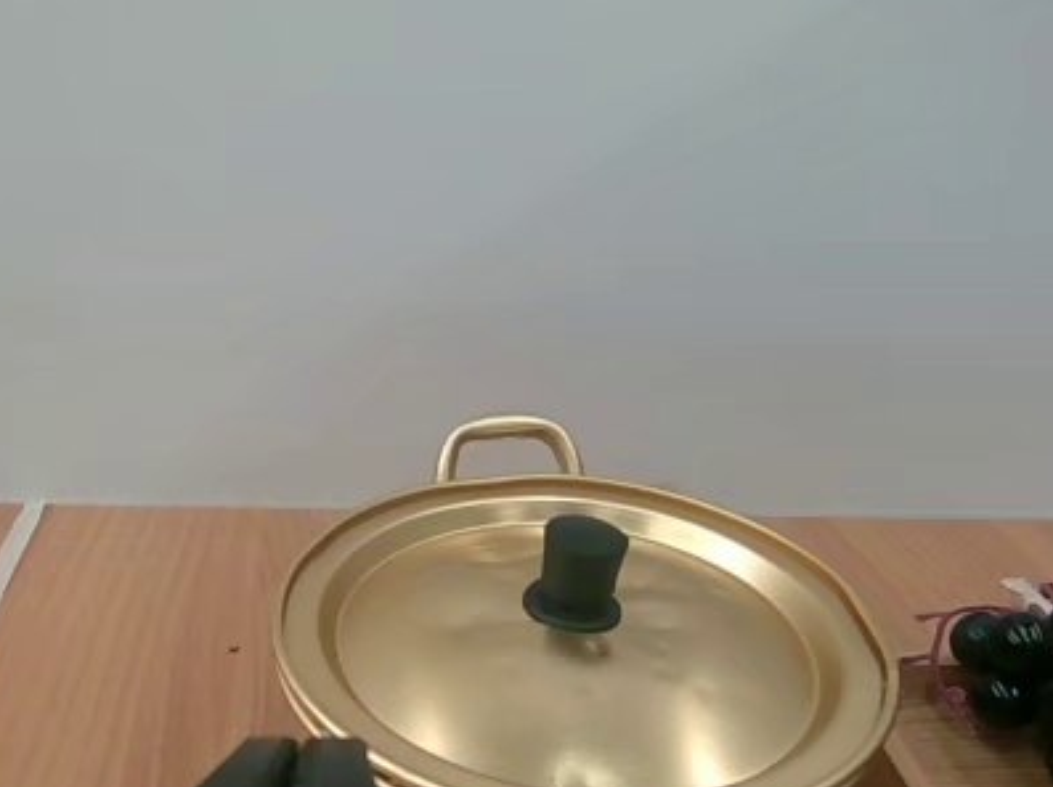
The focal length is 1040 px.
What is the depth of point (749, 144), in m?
0.421
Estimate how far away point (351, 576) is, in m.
0.312
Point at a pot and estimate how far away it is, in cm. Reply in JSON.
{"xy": [611, 690], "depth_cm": 25.9}
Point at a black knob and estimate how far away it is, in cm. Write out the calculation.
Pixel: (587, 549)
Opposite edges: (569, 628), (582, 515)
Apparent size = √((582 - 569)² + (628 - 515)²) = 114 px
Actual size ≈ 3.1 cm
Depth = focal length × actual size / apparent size = 1040 × 3.1 / 114 = 28.3 cm
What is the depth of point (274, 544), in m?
0.466
